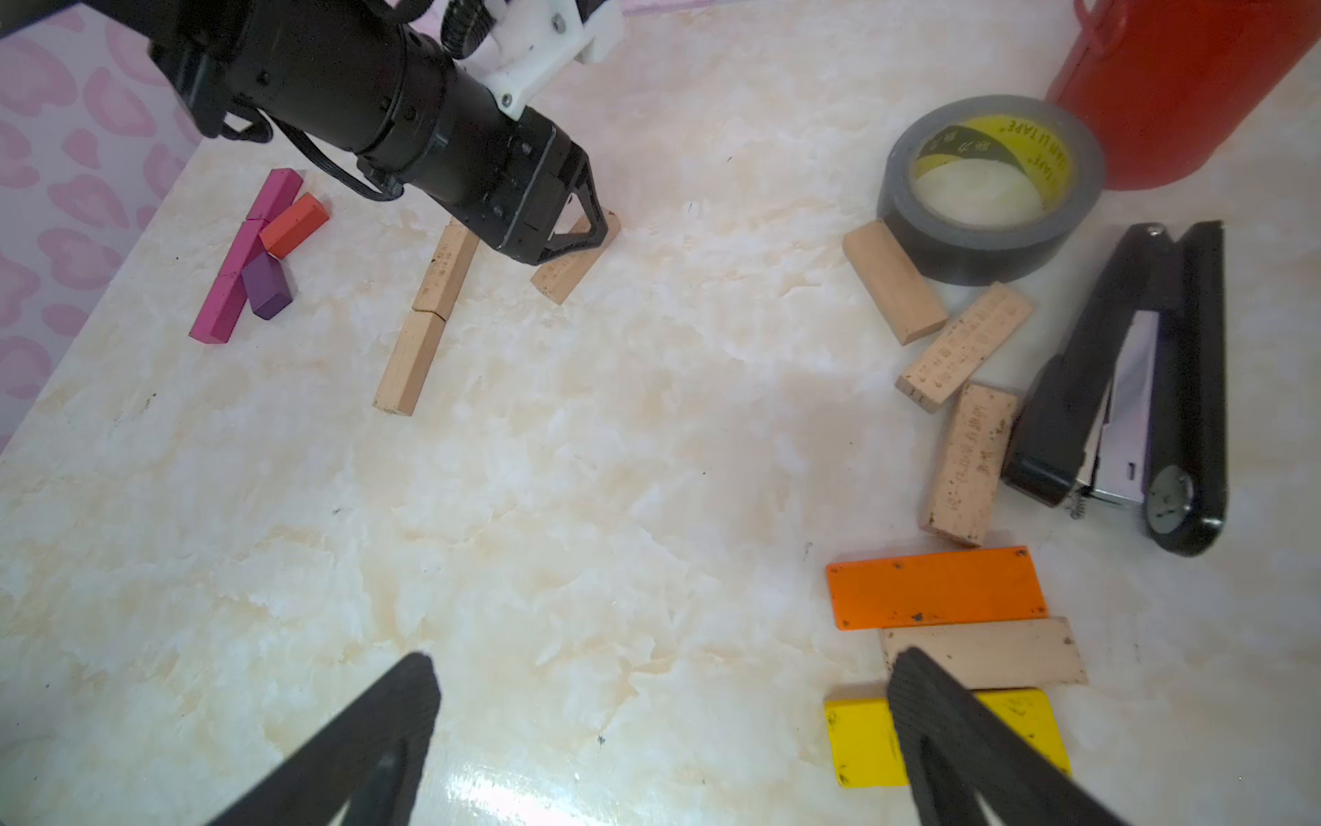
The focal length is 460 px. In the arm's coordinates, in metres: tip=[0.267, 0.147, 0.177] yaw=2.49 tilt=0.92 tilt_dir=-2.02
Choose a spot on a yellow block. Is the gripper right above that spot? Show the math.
Yellow block: pixel (864, 738)
Spot straight below the gripper: (735, 657)
Error right in the picture: about 0.056 m
Error up in the picture: about -0.029 m
Picture right, in the arm's axes = (cos(yaw), sin(yaw)) = (cos(2.49), sin(2.49)) = (-0.795, 0.606)
Picture up, in the arm's axes = (-sin(yaw), cos(yaw)) = (-0.606, -0.795)
Move = error right * picture right + error up * picture up = 0.056 * (-0.795, 0.606) + (-0.029) * (-0.606, -0.795) = (-0.027, 0.057) m
Goal = tip + move = (0.267, 0.147) + (-0.027, 0.057) = (0.240, 0.204) m
Distance to move = sqrt((-0.027)^2 + 0.057^2) = 0.063 m
Lined up (within 0.02 m)? 0.063 >= 0.02, so no
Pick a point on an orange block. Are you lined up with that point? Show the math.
Orange block: pixel (960, 586)
Spot straight below the gripper: (735, 657)
Error right in the picture: about 0.107 m
Error up in the picture: about 0.029 m
Picture right, in the arm's axes = (cos(yaw), sin(yaw)) = (cos(2.49), sin(2.49)) = (-0.795, 0.606)
Picture up, in the arm's axes = (-sin(yaw), cos(yaw)) = (-0.606, -0.795)
Move = error right * picture right + error up * picture up = 0.107 * (-0.795, 0.606) + 0.029 * (-0.606, -0.795) = (-0.103, 0.042) m
Goal = tip + move = (0.267, 0.147) + (-0.103, 0.042) = (0.164, 0.189) m
Distance to move = sqrt((-0.103)^2 + 0.042^2) = 0.111 m
Lined up (within 0.02 m)? 0.111 >= 0.02, so no
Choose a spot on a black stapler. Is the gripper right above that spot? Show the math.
Black stapler: pixel (1117, 437)
Spot straight below the gripper: (735, 657)
Error right in the picture: about 0.181 m
Error up in the picture: about 0.088 m
Picture right, in the arm's axes = (cos(yaw), sin(yaw)) = (cos(2.49), sin(2.49)) = (-0.795, 0.606)
Picture up, in the arm's axes = (-sin(yaw), cos(yaw)) = (-0.606, -0.795)
Move = error right * picture right + error up * picture up = 0.181 * (-0.795, 0.606) + 0.088 * (-0.606, -0.795) = (-0.197, 0.040) m
Goal = tip + move = (0.267, 0.147) + (-0.197, 0.040) = (0.070, 0.187) m
Distance to move = sqrt((-0.197)^2 + 0.040^2) = 0.201 m
Lined up (within 0.02 m)? 0.201 >= 0.02, so no
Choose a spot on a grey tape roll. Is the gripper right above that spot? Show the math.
Grey tape roll: pixel (956, 253)
Spot straight below the gripper: (735, 657)
Error right in the picture: about 0.138 m
Error up in the picture: about 0.192 m
Picture right, in the arm's axes = (cos(yaw), sin(yaw)) = (cos(2.49), sin(2.49)) = (-0.795, 0.606)
Picture up, in the arm's axes = (-sin(yaw), cos(yaw)) = (-0.606, -0.795)
Move = error right * picture right + error up * picture up = 0.138 * (-0.795, 0.606) + 0.192 * (-0.606, -0.795) = (-0.226, -0.069) m
Goal = tip + move = (0.267, 0.147) + (-0.226, -0.069) = (0.041, 0.078) m
Distance to move = sqrt((-0.226)^2 + (-0.069)^2) = 0.236 m
Lined up (within 0.02 m)? 0.236 >= 0.02, so no
